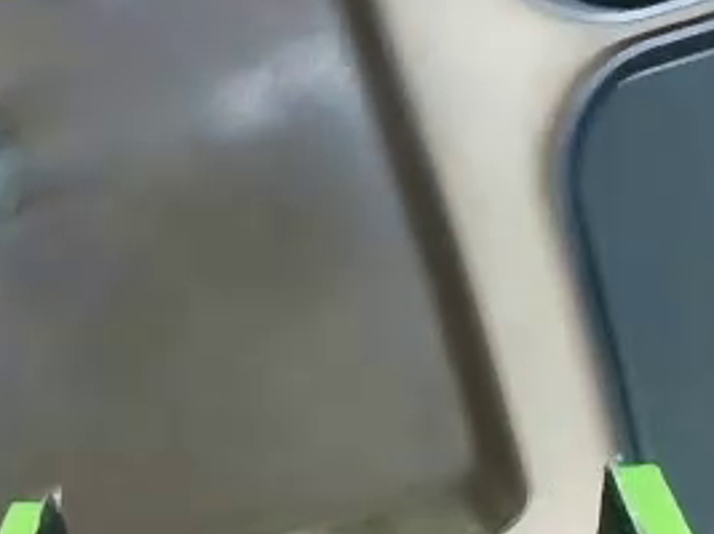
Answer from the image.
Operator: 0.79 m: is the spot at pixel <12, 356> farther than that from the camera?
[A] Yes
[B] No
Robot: [B] No
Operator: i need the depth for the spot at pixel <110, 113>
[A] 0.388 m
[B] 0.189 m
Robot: [A] 0.388 m
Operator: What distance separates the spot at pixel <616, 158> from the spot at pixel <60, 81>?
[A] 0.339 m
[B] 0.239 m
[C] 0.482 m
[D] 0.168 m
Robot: [B] 0.239 m
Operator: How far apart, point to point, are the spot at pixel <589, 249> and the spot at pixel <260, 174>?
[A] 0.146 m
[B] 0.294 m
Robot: [A] 0.146 m
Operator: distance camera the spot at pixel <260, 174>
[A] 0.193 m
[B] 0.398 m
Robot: [B] 0.398 m
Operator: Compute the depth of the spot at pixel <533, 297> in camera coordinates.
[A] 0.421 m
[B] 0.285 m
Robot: [A] 0.421 m
